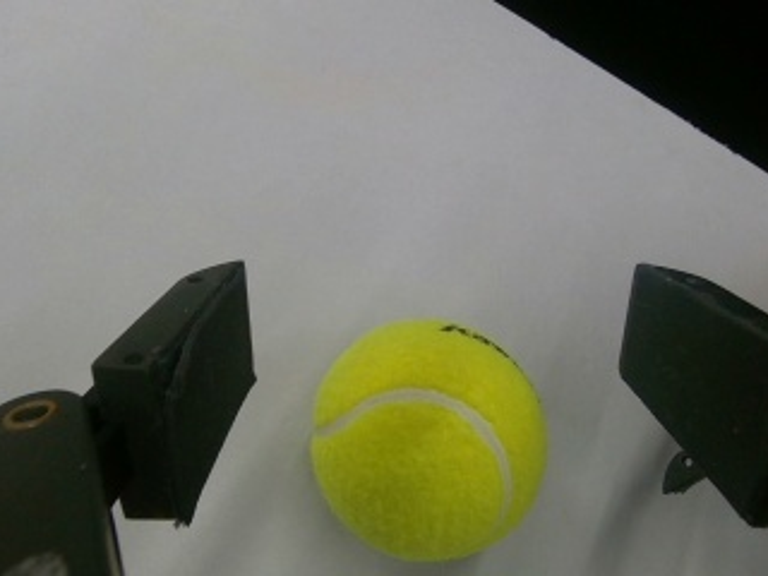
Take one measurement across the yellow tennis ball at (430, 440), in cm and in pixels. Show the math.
Physical size ~ 6.2 cm
Edge pixels: (313, 440), (546, 440)
Size in pixels = 546 - 313 = 233 px
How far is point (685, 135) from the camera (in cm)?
29.2
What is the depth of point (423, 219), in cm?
22.5
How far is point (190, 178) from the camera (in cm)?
20.5
